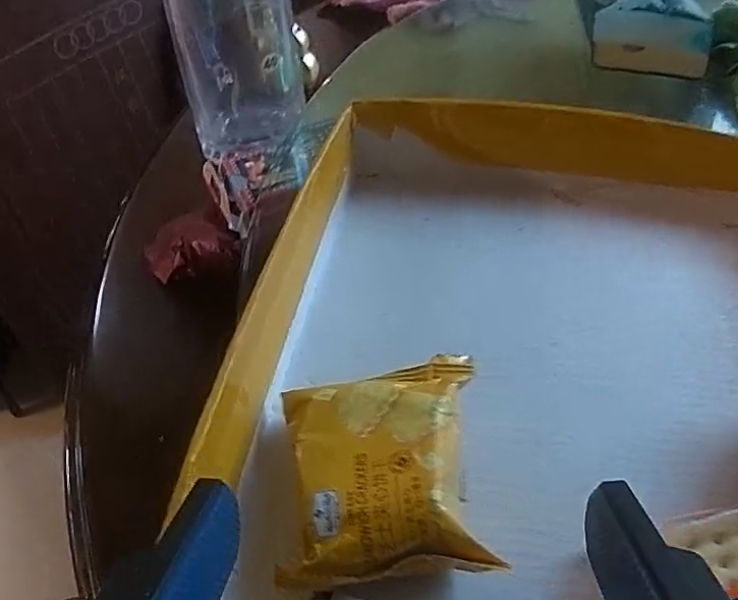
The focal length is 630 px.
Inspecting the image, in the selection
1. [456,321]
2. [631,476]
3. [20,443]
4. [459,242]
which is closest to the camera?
[631,476]

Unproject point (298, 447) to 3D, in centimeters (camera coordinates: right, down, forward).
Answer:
(-2.1, 4.4, 18.4)

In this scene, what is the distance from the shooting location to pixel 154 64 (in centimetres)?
110.0

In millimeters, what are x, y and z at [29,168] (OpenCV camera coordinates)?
(-613, -239, 996)

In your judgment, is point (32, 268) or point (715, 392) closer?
point (715, 392)

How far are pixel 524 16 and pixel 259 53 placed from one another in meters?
0.236

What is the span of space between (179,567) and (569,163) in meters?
0.263

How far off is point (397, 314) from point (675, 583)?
0.179 m

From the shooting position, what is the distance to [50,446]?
1143 millimetres

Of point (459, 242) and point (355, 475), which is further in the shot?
point (459, 242)

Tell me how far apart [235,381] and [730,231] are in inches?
9.28

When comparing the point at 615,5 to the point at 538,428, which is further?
the point at 615,5

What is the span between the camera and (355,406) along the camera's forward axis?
19.2cm

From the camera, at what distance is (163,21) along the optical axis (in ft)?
3.524

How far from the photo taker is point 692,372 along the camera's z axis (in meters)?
0.217

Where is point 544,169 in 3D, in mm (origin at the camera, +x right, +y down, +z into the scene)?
(85, -64, 295)

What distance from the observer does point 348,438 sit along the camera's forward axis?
18.2 centimetres

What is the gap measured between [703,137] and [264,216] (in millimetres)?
219

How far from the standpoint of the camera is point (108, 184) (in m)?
1.127

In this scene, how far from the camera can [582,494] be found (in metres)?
0.190

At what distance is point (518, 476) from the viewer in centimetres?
19.7

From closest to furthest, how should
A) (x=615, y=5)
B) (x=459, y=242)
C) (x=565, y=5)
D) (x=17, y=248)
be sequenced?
(x=459, y=242)
(x=615, y=5)
(x=565, y=5)
(x=17, y=248)

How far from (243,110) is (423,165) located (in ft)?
0.486
